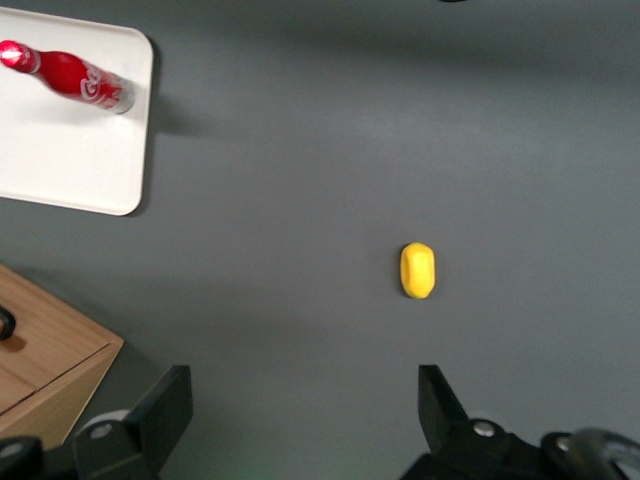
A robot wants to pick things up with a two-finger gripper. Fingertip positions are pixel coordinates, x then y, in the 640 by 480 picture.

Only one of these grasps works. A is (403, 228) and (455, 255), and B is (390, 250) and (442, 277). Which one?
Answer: B

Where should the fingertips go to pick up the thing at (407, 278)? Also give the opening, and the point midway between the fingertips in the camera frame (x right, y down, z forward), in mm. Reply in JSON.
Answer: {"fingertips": [[393, 269], [437, 268]], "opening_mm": 64, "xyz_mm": [134, 42, 567]}

